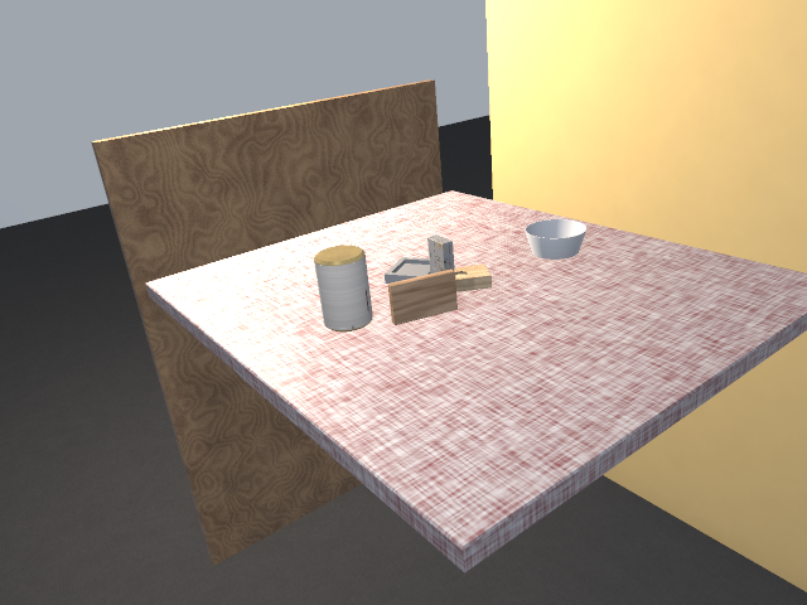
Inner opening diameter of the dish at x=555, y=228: 4.1 in
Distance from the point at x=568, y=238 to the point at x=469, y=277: 7.8 in
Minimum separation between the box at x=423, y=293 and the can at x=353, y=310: 1.2 in
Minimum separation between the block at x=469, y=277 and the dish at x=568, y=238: 4.3 in
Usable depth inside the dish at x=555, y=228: 1.4 in
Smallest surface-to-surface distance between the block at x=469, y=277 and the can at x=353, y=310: 5.5 in
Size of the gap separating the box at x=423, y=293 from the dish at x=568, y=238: 8.8 in
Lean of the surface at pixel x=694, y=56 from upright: 0 deg
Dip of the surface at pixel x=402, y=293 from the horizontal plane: 90 deg
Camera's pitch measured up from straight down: 66 deg
